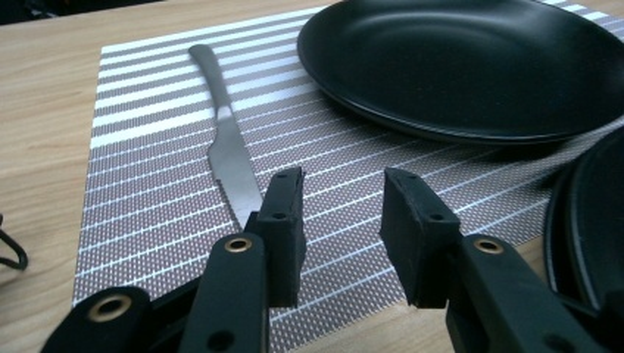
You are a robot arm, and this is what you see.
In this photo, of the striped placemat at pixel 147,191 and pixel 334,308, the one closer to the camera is pixel 334,308.
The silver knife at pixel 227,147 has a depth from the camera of 18.4 cm.
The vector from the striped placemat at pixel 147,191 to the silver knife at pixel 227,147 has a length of 4.8 cm.
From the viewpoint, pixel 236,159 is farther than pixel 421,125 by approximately 2.4 cm.
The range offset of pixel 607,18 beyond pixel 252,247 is 23.5 cm.
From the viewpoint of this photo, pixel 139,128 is 20.3 cm away.
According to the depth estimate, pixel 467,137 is 15.0 cm from the camera.
